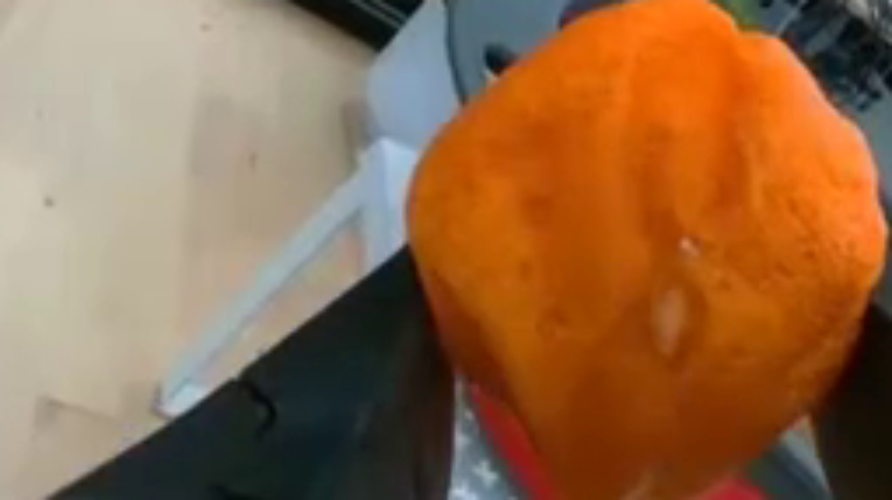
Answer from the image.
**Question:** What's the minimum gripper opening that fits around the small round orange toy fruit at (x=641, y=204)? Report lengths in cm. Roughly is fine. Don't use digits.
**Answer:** four centimetres

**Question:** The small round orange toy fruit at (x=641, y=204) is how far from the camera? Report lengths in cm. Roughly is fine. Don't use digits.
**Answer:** eight centimetres

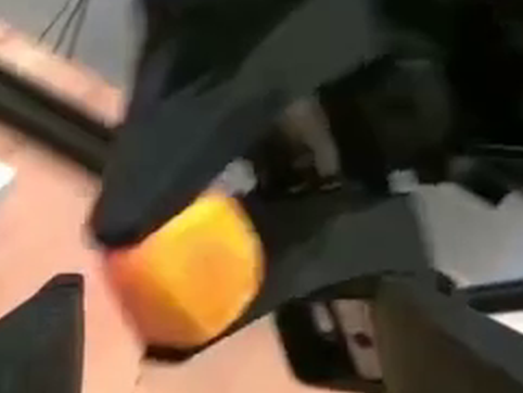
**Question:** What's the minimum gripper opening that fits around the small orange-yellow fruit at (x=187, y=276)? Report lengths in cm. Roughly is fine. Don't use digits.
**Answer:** three centimetres

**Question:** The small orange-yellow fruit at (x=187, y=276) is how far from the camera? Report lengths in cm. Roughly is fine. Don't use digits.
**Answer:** thirteen centimetres

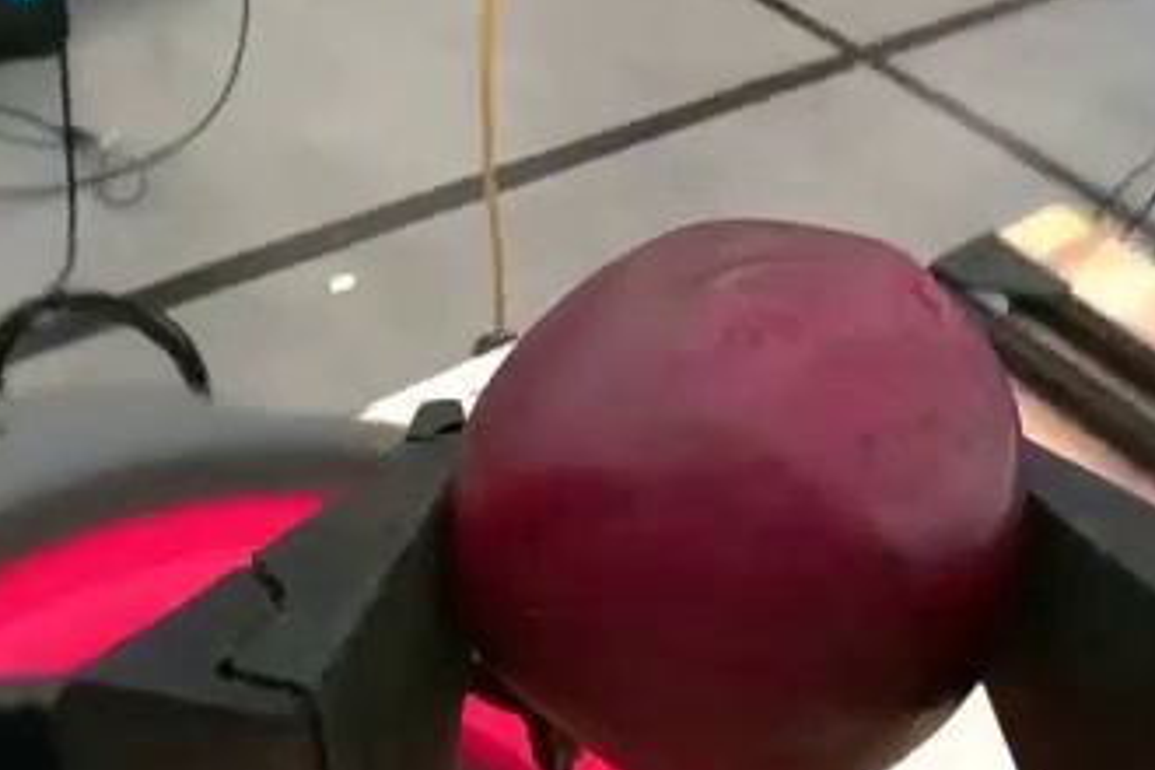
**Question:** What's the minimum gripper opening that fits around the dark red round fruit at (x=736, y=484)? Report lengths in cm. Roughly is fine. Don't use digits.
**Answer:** four centimetres

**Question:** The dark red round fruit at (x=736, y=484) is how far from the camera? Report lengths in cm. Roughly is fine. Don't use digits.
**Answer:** eight centimetres

